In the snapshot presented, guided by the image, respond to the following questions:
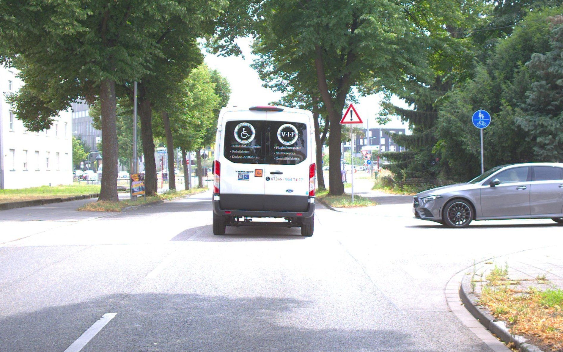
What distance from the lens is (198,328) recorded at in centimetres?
907

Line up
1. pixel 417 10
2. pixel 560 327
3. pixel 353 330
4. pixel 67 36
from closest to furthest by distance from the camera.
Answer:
pixel 560 327 → pixel 353 330 → pixel 67 36 → pixel 417 10

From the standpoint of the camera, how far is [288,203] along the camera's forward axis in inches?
737

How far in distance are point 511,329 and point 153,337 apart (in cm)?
309

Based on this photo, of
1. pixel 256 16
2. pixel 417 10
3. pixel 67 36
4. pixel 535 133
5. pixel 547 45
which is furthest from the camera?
pixel 417 10

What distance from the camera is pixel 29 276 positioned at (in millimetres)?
13391

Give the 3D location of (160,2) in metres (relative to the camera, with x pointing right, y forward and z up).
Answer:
(-3.98, 33.59, 5.68)

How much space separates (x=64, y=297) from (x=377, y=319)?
11.9 ft

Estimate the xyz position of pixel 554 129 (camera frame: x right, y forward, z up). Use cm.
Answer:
(900, 3359, 152)

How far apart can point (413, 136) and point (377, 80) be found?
1764cm

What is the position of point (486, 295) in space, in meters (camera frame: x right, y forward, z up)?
(2.17, 10.82, -1.25)

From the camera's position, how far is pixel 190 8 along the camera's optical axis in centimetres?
3408

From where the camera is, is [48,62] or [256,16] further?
[256,16]

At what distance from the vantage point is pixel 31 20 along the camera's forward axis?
99.0 ft

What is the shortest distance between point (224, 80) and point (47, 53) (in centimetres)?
4288

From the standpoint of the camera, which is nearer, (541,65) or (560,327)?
(560,327)

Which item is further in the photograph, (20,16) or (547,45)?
(547,45)

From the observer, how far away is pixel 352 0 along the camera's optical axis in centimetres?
4007

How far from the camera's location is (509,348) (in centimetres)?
840

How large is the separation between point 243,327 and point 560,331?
2782 mm

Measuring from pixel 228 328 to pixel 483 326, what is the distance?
7.73 ft

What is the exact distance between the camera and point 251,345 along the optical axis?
8.41m

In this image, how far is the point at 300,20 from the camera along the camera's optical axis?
1715 inches
